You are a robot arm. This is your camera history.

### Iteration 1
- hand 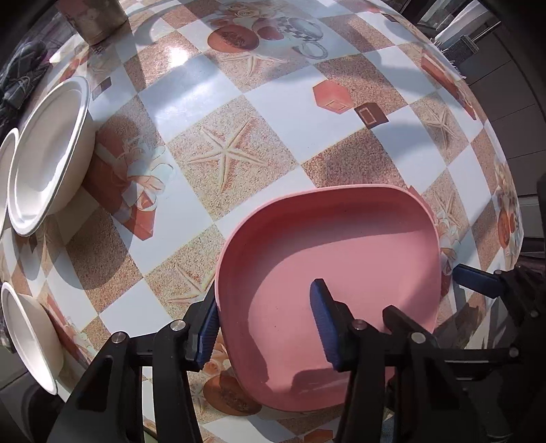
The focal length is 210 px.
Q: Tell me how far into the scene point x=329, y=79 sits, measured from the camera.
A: I'd say 0.126 m.

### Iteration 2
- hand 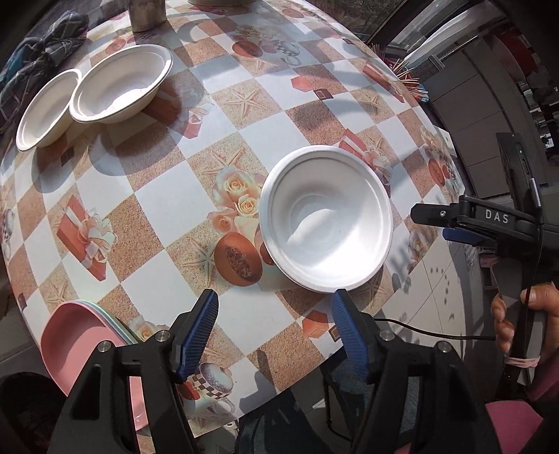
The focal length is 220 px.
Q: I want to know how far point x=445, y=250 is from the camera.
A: Approximately 1.113 m.
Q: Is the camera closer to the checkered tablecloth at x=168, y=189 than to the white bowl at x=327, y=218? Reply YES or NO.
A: YES
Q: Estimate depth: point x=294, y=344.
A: Roughly 0.214 m.
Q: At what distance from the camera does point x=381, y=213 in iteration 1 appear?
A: That's 0.118 m.
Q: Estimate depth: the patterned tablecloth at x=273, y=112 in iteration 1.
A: It's roughly 0.124 m from the lens.
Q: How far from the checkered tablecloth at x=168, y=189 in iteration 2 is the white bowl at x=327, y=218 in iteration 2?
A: 0.172 m or so.
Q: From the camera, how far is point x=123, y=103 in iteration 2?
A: It's roughly 0.186 m from the lens.
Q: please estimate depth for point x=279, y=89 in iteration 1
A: The camera is 0.124 m from point x=279, y=89 in iteration 1.
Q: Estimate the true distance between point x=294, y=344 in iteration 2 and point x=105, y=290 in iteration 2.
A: Around 0.215 m.
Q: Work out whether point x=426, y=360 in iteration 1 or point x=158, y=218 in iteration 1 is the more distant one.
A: Farther: point x=158, y=218 in iteration 1
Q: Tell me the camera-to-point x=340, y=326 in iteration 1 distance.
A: Estimated at 0.075 m.
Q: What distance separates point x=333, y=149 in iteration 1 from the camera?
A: That's 0.125 m.
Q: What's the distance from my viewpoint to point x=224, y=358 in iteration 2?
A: The camera is 0.196 m from point x=224, y=358 in iteration 2.
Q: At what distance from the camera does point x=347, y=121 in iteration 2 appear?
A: The camera is 0.260 m from point x=347, y=121 in iteration 2.
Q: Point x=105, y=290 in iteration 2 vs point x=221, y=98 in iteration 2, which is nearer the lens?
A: Looks like point x=105, y=290 in iteration 2.
